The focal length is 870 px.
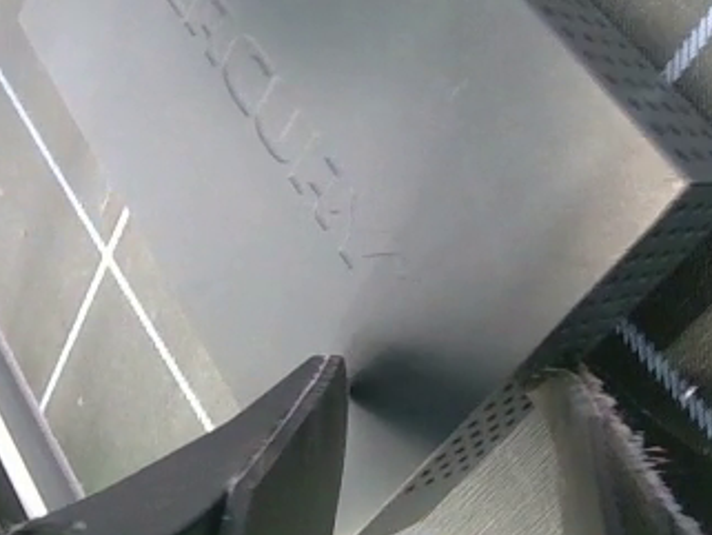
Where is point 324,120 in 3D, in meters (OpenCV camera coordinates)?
(-0.005, -0.025, 0.153)

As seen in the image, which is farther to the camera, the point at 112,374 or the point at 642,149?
the point at 112,374

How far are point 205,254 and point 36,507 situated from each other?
0.549 feet

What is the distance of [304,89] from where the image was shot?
0.511 ft

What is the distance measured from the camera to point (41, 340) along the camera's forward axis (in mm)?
295

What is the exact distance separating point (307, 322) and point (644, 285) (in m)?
0.062

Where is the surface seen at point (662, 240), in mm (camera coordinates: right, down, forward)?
(42, -4, 116)

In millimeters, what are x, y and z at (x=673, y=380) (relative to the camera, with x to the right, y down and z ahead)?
(51, 18, 136)

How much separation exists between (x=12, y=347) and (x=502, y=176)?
9.28 inches

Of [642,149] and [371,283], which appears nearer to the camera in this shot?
[642,149]

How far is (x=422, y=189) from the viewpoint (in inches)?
5.41

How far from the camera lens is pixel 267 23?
0.162 meters

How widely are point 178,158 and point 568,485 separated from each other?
0.349ft

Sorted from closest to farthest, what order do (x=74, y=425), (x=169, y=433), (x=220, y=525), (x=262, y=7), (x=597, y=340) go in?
(x=220, y=525) → (x=597, y=340) → (x=262, y=7) → (x=169, y=433) → (x=74, y=425)

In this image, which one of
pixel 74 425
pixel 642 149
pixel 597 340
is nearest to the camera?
pixel 642 149

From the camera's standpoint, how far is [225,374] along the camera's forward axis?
0.593 ft

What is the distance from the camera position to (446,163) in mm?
134

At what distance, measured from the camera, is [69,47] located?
0.215 m

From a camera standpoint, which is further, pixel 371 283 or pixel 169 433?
pixel 169 433

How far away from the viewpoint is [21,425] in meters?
0.311

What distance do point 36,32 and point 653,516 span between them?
19.9 cm

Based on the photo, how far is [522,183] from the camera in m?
0.123

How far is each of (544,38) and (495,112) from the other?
0.013m
